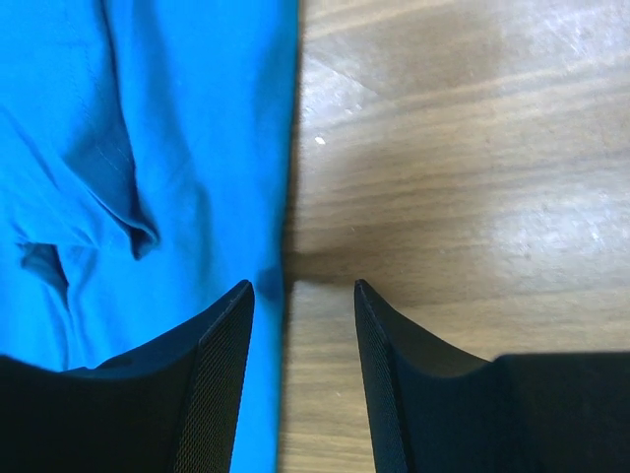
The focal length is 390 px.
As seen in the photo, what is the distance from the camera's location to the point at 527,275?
13.2 centimetres

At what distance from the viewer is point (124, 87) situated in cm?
13.2

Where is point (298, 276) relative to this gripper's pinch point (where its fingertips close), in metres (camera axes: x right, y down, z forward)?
(-0.002, -0.004, 0.009)

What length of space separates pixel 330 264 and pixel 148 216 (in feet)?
0.240

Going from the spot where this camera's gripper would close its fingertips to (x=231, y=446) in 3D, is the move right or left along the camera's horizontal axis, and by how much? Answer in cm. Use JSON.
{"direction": "left", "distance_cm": 1.9}

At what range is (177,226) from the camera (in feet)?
0.502

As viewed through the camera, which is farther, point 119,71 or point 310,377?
point 310,377

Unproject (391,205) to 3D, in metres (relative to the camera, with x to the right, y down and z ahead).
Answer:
(0.026, -0.012, 0.136)

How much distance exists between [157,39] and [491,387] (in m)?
0.142

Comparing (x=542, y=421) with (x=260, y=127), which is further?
(x=260, y=127)

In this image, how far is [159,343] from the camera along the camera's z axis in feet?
0.291

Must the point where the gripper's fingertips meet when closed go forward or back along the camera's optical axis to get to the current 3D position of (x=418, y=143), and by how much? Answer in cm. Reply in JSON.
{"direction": "back", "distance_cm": 2.3}

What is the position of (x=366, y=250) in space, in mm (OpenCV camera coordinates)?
(18, 5, 145)

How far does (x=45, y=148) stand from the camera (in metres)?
0.150

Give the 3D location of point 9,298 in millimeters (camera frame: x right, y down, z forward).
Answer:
(-166, 32, 206)

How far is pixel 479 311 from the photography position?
5.56 inches

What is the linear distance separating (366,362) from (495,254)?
59mm

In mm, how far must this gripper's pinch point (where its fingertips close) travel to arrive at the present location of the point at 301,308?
17

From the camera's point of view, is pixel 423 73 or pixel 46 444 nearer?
pixel 46 444

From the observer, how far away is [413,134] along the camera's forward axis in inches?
4.95

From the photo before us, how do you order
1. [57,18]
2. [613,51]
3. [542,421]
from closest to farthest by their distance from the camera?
[542,421] < [613,51] < [57,18]

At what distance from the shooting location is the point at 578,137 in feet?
0.371

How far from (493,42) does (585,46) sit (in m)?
0.024

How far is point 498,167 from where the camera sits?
0.122m

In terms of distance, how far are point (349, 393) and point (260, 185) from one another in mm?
100

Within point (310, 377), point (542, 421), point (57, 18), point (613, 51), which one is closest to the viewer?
point (542, 421)

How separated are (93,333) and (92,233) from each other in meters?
0.069
